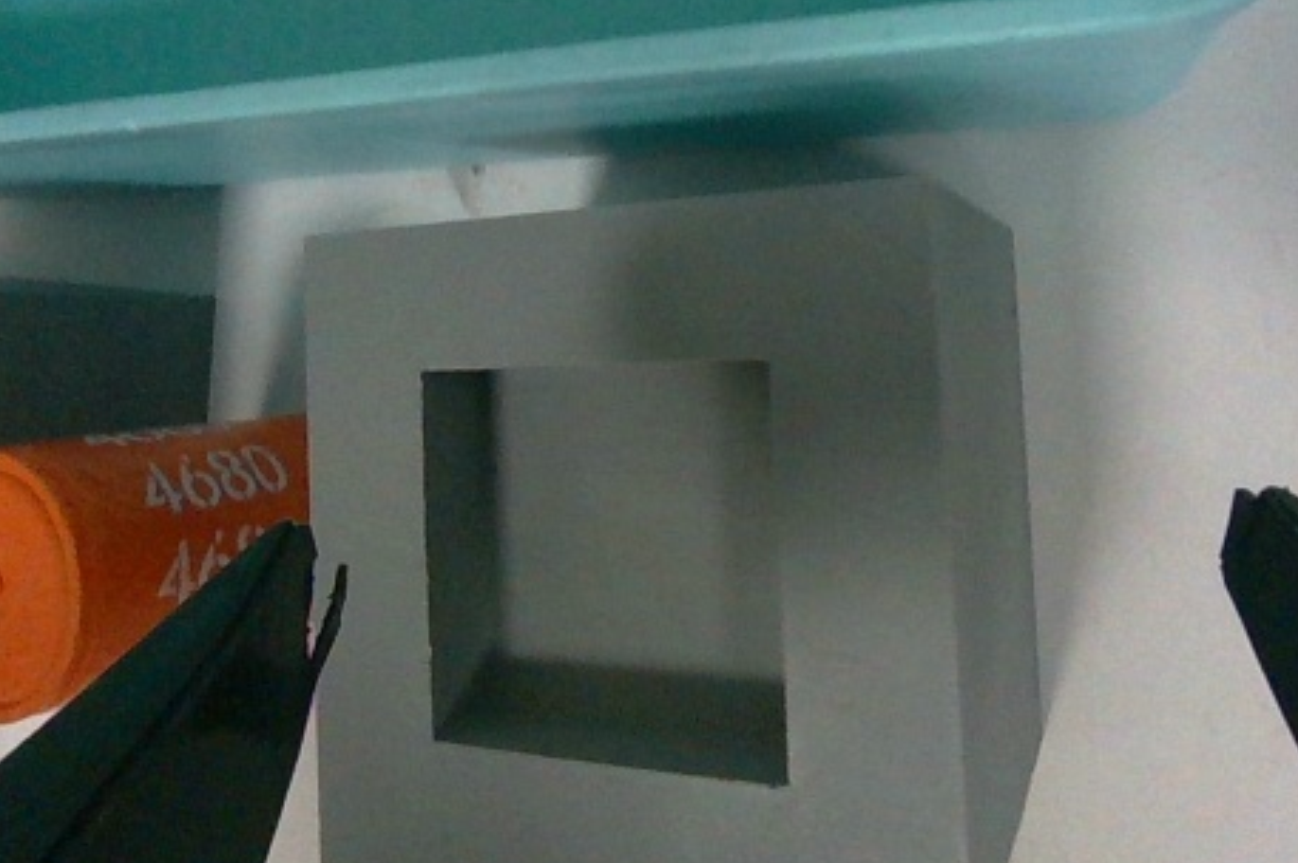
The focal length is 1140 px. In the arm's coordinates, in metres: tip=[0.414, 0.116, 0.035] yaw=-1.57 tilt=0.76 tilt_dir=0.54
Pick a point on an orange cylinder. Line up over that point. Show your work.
Orange cylinder: at (49, 549)
Spot straight below the gripper: (826, 503)
Offset right in the picture ≈ -0.132 m
Offset up in the picture ≈ -0.015 m
Picture right, in the arm's axes = (cos(yaw), sin(yaw)) = (cos(-1.57), sin(-1.57)) = (0.001, -1.000)
Picture up, in the arm's axes = (-sin(yaw), cos(yaw)) = (1.000, 0.001)
Move = offset right × picture right + offset up × picture up = -0.132 × (0.001, -1.000) + (-0.015) × (1.000, 0.001) = (-0.015, 0.132) m
New position = tip + move = (0.414, 0.116) + (-0.015, 0.132) = (0.399, 0.248) m
Length of the move = √((-0.015)² + 0.132²) = 0.133 m
Lined up to begin with (within 0.02 m)? 0.133 ≥ 0.02, so no
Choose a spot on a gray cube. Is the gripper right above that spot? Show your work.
Gray cube: at (668, 469)
Spot straight below the gripper: (826, 503)
Offset right in the picture ≈ -0.025 m
Offset up in the picture ≈ 0.002 m
Picture right, in the arm's axes = (cos(yaw), sin(yaw)) = (cos(-1.57), sin(-1.57)) = (0.001, -1.000)
Picture up, in the arm's axes = (-sin(yaw), cos(yaw)) = (1.000, 0.001)
Move = offset right × picture right + offset up × picture up = -0.025 × (0.001, -1.000) + 0.002 × (1.000, 0.001) = (0.002, 0.025) m
New position = tip + move = (0.414, 0.116) + (0.002, 0.025) = (0.416, 0.141) m
Length of the move = √(0.002² + 0.025²) = 0.025 m
Lined up (within 0.02 m)? 0.025 ≥ 0.02, so no
